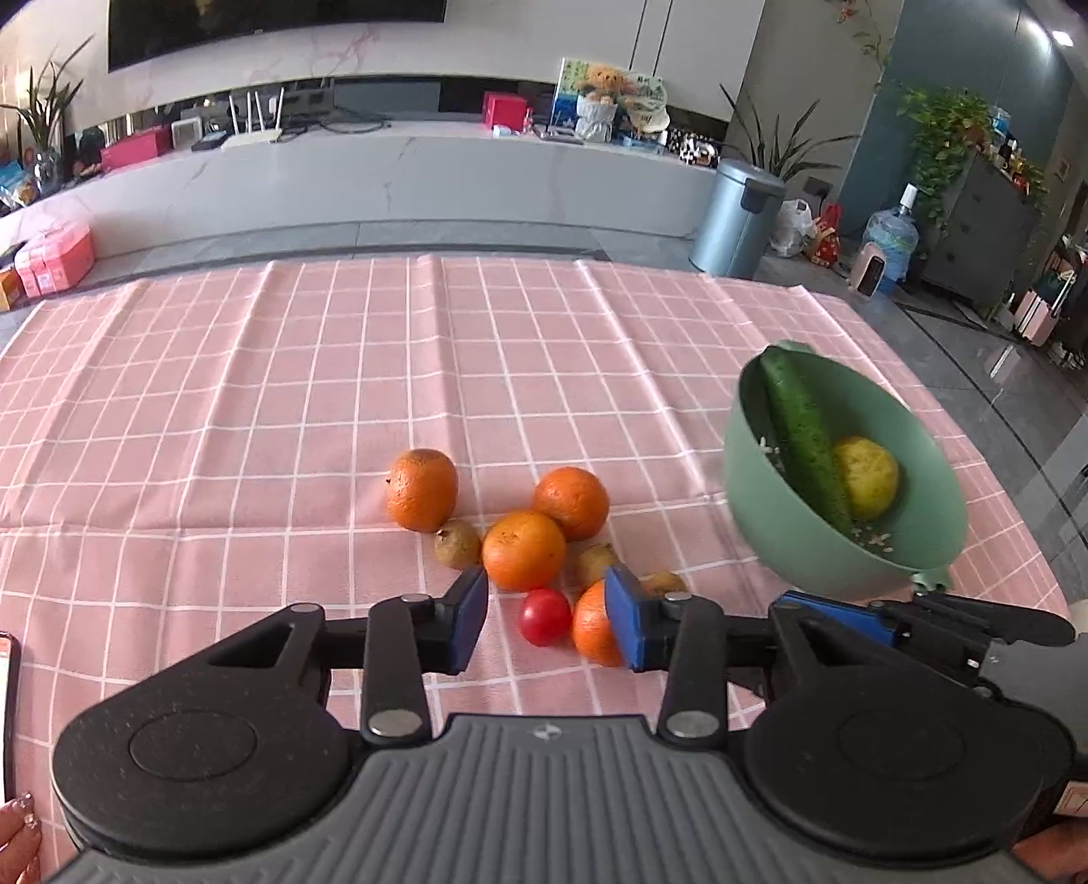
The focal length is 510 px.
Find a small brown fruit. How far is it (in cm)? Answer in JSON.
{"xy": [455, 541], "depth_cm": 25.9}
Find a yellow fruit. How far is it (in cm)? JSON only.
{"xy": [870, 470], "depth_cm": 30.8}
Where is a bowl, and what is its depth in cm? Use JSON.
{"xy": [923, 526], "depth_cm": 29.6}
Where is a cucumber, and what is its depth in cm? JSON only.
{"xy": [814, 477], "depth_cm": 30.4}
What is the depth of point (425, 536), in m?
0.28
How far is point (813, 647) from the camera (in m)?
0.08
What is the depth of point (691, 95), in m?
1.56
